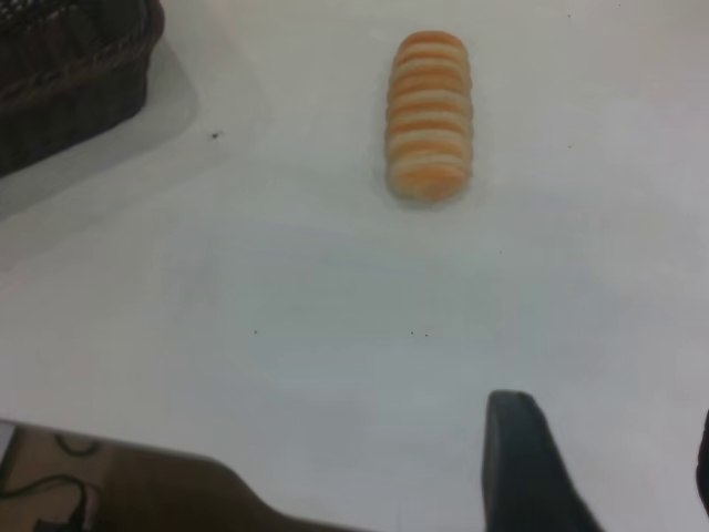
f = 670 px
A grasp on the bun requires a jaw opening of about 6.3 centimetres.
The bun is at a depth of 47.8 centimetres.
